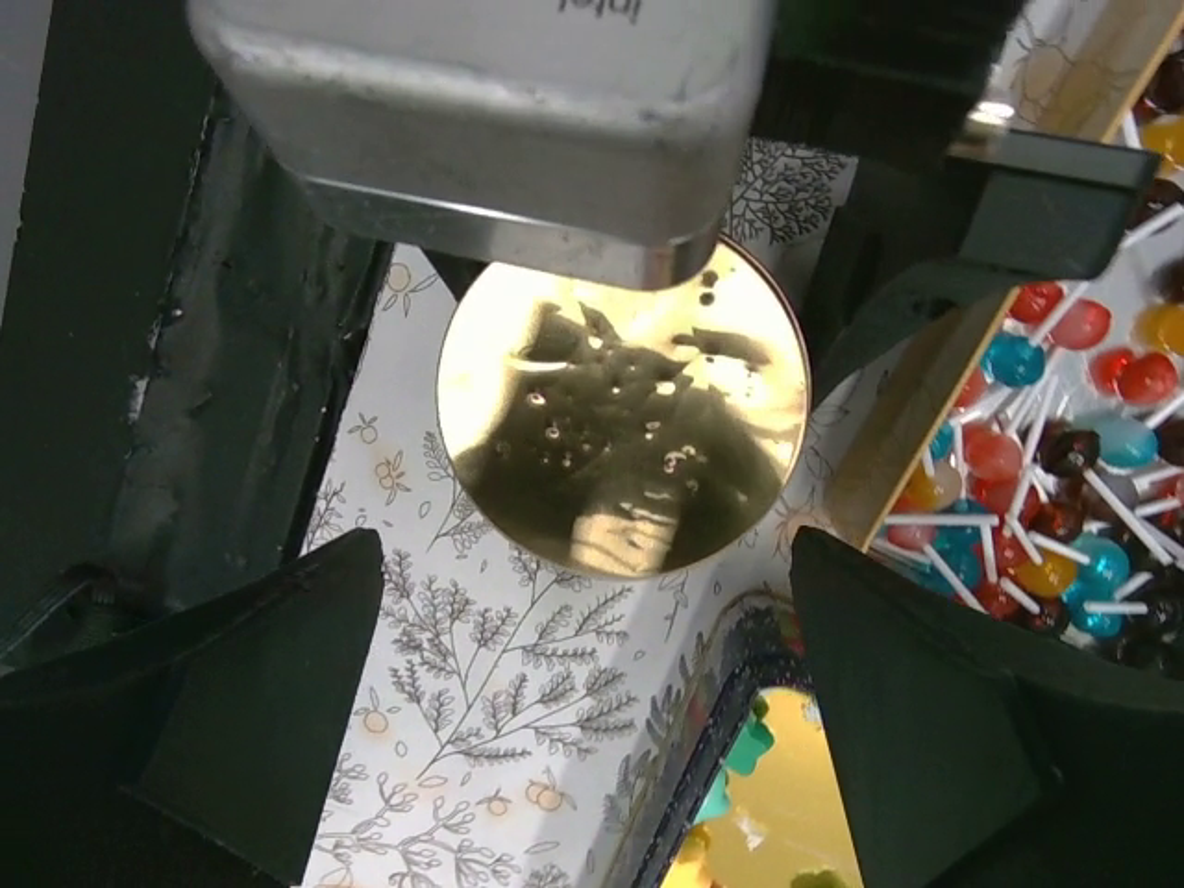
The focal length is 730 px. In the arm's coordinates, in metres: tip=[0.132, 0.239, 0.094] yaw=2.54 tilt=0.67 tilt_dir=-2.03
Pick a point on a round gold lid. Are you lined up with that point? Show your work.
Round gold lid: pixel (622, 426)
Going straight down, the gripper lands at: (594, 521)
Offset right in the picture: about 0.006 m
Offset up in the picture: about 0.023 m
Picture right, in the arm's axes = (cos(yaw), sin(yaw)) = (cos(2.54), sin(2.54)) = (-0.824, 0.566)
Picture up, in the arm's axes = (-sin(yaw), cos(yaw)) = (-0.566, -0.824)
Move = offset right * picture right + offset up * picture up = 0.006 * (-0.824, 0.566) + 0.023 * (-0.566, -0.824) = (-0.018, -0.016) m
New position = tip + move = (0.132, 0.239) + (-0.018, -0.016) = (0.114, 0.223) m
Distance to move = sqrt((-0.018)^2 + (-0.016)^2) = 0.024 m
Lined up (within 0.02 m)? 0.024 >= 0.02, so no
